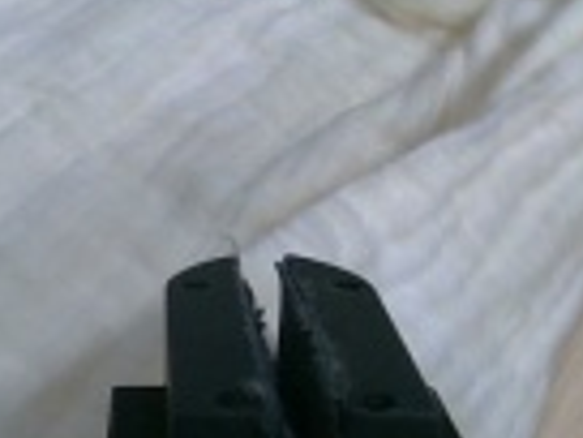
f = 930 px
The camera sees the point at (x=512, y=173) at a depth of 17.9 cm.
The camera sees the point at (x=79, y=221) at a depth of 17.0 cm.
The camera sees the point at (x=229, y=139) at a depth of 18.7 cm.
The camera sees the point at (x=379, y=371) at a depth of 8.4 cm.
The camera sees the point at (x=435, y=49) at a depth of 20.9 cm.
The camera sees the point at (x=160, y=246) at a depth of 17.0 cm.
